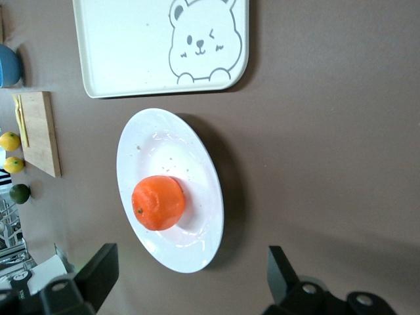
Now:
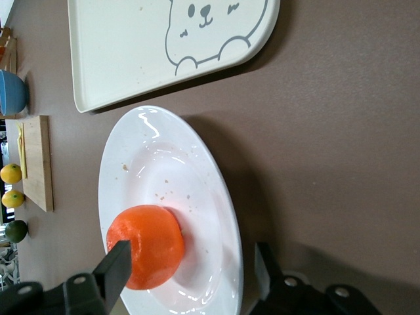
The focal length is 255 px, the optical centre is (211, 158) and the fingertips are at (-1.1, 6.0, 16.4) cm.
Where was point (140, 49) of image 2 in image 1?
[147, 57]
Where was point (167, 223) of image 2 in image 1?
[174, 188]
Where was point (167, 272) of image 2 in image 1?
[174, 219]
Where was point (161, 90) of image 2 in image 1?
[165, 92]
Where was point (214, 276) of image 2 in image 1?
[206, 221]
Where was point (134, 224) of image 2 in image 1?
[152, 189]
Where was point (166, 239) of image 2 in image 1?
[174, 198]
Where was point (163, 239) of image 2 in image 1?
[172, 198]
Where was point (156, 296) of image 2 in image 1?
[164, 236]
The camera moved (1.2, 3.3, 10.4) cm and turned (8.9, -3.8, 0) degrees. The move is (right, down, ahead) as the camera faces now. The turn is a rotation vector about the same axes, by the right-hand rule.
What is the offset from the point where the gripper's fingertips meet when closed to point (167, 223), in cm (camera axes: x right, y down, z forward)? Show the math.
In image 1: (174, 188)
Lens distortion: small
Without the rotation = (174, 188) rotated by (-8.9, 3.8, 0) degrees = (190, 229)
Parallax in x = 190 - 167 = 23 px
Pixels from centre = 190 - 211 = -21 px
Depth = (focal length × move right - pixels from centre × move ahead) / parallax = (255 × 1.2 - (-21) × 10.4) / 23 = (306 - (-218.4)) / 23 = 524.4 / 23 = 22.8 cm
Right of the camera = (x - centre x) × depth / focal length = (167 - 211) × 22.8 / 255 = -3.9 cm
Down from the camera = (y - centre y) × depth / focal length = (223 - 158) × 22.8 / 255 = 5.8 cm
Offset = (right, down, depth) - fingertips = (-3.9, 5.8, 22.8) - (-1.1, 6.0, 16.4) = (-2.8, -0.2, 6.4) cm
Would closing now pinch that exact spot? no
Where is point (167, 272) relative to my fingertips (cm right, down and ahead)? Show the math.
In image 1: (174, 219)
Lens distortion: small
Without the rotation = (174, 219) rotated by (-8.9, 3.8, 0) degrees = (190, 262)
Parallax in x = 190 - 167 = 23 px
Pixels from centre = 190 - 211 = -21 px
Depth = (focal length × move right - pixels from centre × move ahead) / parallax = (255 × 1.2 - (-21) × 10.4) / 23 = (306 - (-218.4)) / 23 = 524.4 / 23 = 22.8 cm
Right of the camera = (x - centre x) × depth / focal length = (167 - 211) × 22.8 / 255 = -3.9 cm
Down from the camera = (y - centre y) × depth / focal length = (272 - 158) × 22.8 / 255 = 10.2 cm
Offset = (right, down, depth) - fingertips = (-3.9, 10.2, 22.8) - (-1.1, 6.0, 16.4) = (-2.8, 4.2, 6.4) cm
Would closing now pinch that exact spot? no
